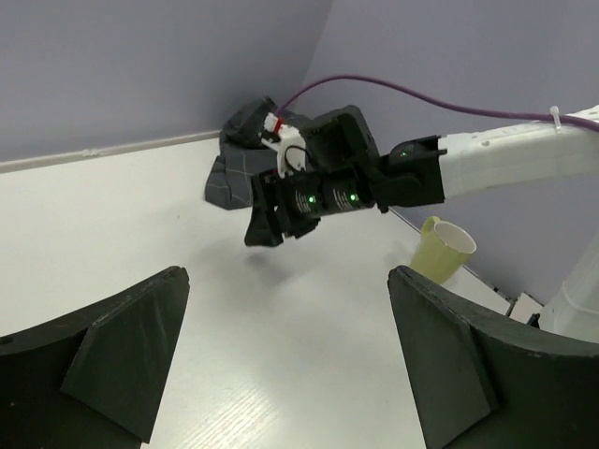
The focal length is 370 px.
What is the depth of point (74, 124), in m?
0.621
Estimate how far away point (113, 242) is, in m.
0.517
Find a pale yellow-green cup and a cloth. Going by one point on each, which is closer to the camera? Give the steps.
Pale yellow-green cup: pixel (445, 248), depth ~ 62.4 cm
Cloth: pixel (244, 156), depth ~ 78.0 cm
Depths: 62.4 < 78.0
Answer: pale yellow-green cup
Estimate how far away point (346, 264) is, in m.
0.661
